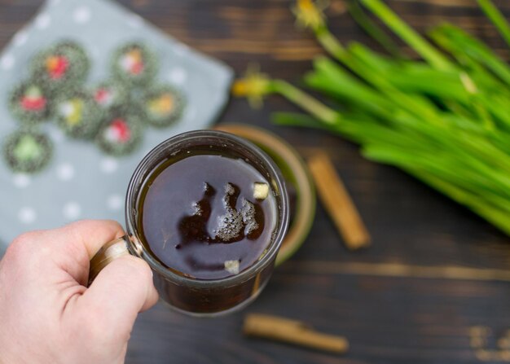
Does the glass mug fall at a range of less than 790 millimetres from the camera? yes
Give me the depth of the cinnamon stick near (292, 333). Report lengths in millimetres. The range from the camera to the cinnamon stick near (292, 333) is 640 millimetres.
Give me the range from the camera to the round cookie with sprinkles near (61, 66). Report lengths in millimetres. Relative to the camera, the round cookie with sprinkles near (61, 66) sits at a depth of 671 millimetres.
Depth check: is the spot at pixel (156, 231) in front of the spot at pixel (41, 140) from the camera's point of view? yes
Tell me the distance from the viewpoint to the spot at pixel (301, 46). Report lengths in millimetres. From where the picture was taken, the spot at pixel (301, 46) is about 684 millimetres away.
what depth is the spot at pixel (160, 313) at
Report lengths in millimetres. The camera sees the spot at pixel (160, 313) at a depth of 647 millimetres.
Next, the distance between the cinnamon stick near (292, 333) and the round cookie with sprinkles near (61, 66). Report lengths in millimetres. The real-world distance between the cinnamon stick near (292, 333) and the round cookie with sprinkles near (61, 66) is approximately 254 millimetres.
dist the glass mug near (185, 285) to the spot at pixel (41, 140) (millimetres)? The Euclidean distance from the glass mug near (185, 285) to the spot at pixel (41, 140) measures 255 millimetres.
